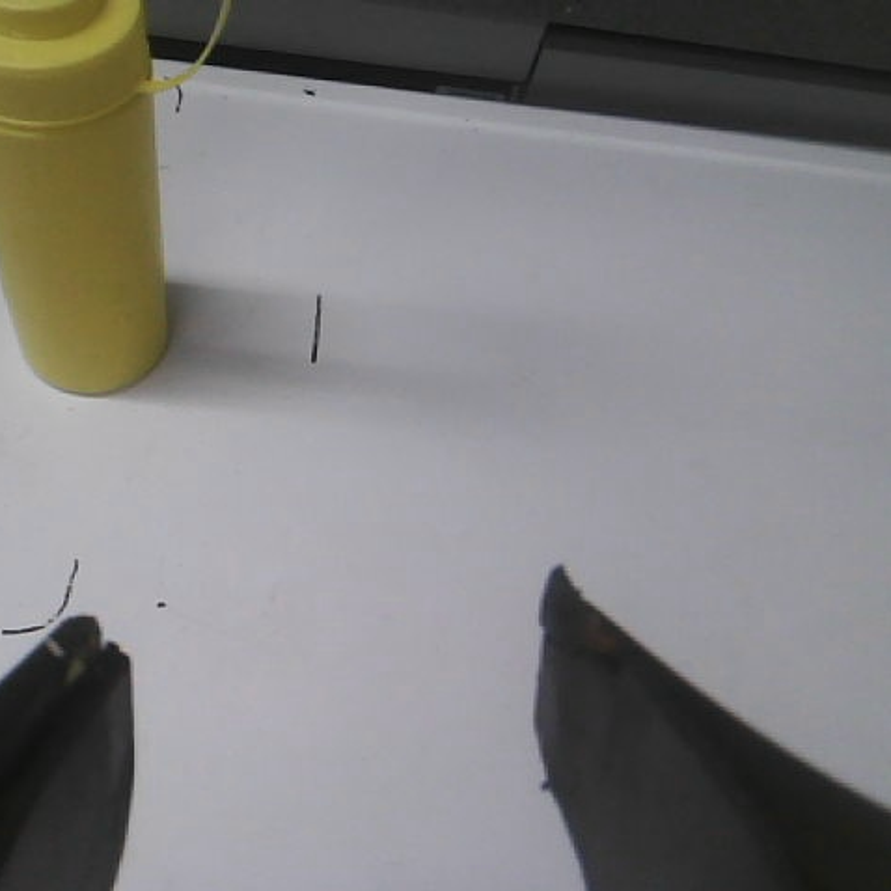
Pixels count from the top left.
Prompt: Give me the side offset to the bottle near (45, 82), measured from the fingertips. Report lengths in centimeters. Leave out the unit. Count right as positive.
Response: -7.7

Prompt: Please report the up or down distance, in the wrist camera image, between the gripper's pointing line and the bottle near (45, 82). Report lengths in centimeters. Leave out the unit. Count up as positive.
Response: +7.0

Prompt: Compute the distance along the gripper's forward axis from the finger tips to the bottle near (45, 82). Report lengths in centimeters. Leave out the unit.
Response: 17.0

